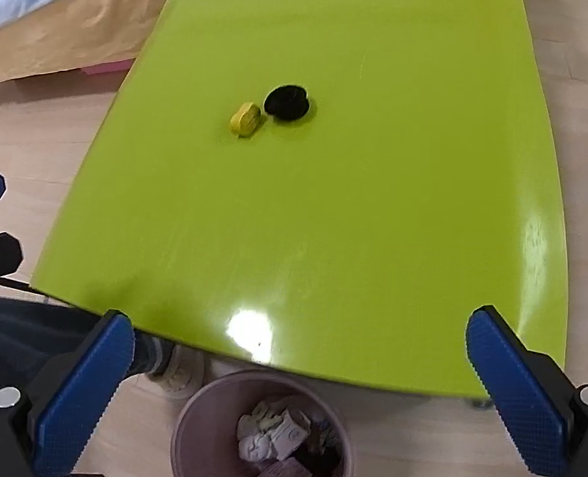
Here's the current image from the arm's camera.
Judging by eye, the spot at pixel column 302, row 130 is 0.324 meters from the camera.
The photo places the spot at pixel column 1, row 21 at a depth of 0.747 meters.
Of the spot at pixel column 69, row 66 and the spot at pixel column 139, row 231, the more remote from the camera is the spot at pixel column 69, row 66.
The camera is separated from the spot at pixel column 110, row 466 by 0.624 meters.
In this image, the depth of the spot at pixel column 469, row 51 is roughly 0.319 meters.
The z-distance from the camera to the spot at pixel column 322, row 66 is 0.350 meters.
